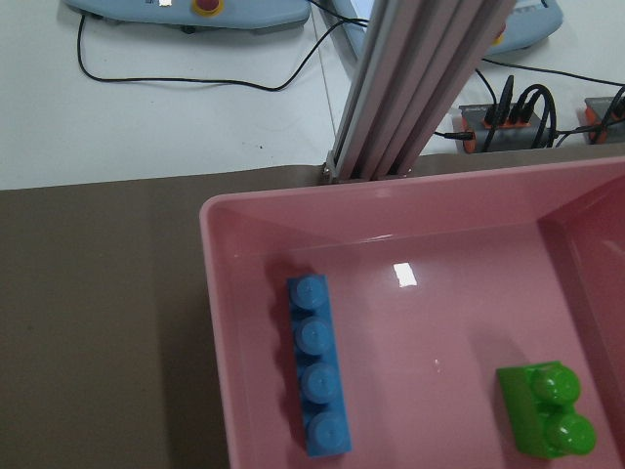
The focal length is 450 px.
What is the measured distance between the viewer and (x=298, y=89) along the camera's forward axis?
596mm

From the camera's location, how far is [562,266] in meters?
0.393

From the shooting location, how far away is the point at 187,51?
1.941ft

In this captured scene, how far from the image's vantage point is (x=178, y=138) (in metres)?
0.539

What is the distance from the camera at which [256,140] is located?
0.552 meters

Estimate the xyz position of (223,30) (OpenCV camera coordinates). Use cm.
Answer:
(-12.2, -27.9, 61.5)

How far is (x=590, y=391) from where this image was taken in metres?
0.360

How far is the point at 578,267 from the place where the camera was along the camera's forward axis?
0.393m

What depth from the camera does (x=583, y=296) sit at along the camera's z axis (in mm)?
387

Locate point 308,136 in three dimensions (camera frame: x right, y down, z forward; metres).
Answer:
(-0.006, -0.126, 0.565)

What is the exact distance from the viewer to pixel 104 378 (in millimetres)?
336
